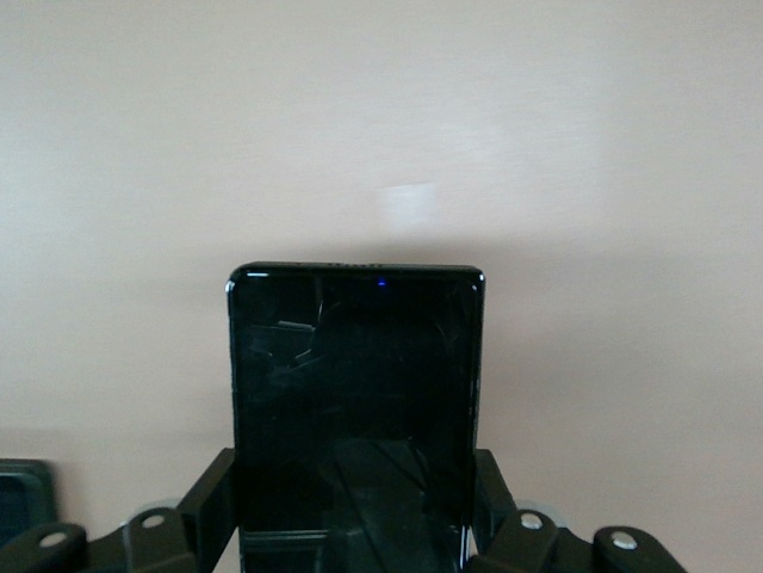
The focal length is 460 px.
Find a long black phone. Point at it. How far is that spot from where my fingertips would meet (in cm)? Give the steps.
Where the fingertips would meet: at (356, 466), depth ≈ 16.4 cm
Long black phone: at (355, 357), depth ≈ 12.7 cm
Ahead = object depth - fingertip depth = 12.7 - 16.4 = -3.7 cm
Right of the fingertips ≈ 0.2 cm
Down from the fingertips ≈ -4.4 cm
Straight-line distance = √(ahead² + right² + down²) = √((-3.7)² + 0.2² + (-4.4)²) = 5.8 cm
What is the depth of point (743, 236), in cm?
21.9
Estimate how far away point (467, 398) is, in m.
0.128
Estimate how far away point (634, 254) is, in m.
0.224
